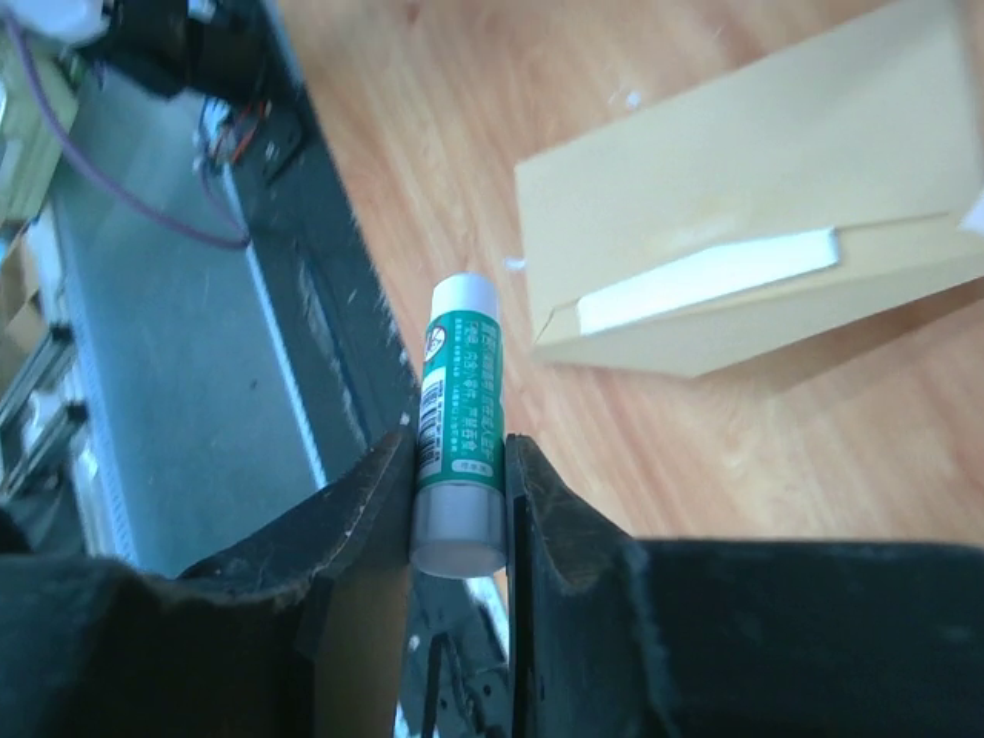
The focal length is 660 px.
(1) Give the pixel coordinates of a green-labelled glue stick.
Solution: 462,415
